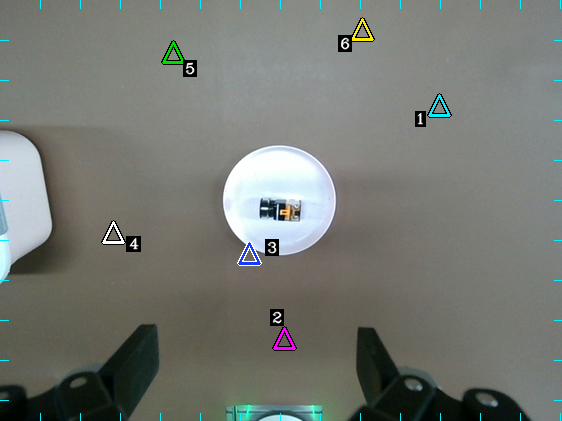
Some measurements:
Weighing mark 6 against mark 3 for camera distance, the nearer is mark 6.
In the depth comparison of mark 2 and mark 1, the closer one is mark 1.
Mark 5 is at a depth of 52.0 cm.
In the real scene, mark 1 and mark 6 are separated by 16.9 cm, point to point.
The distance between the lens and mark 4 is 59.6 cm.
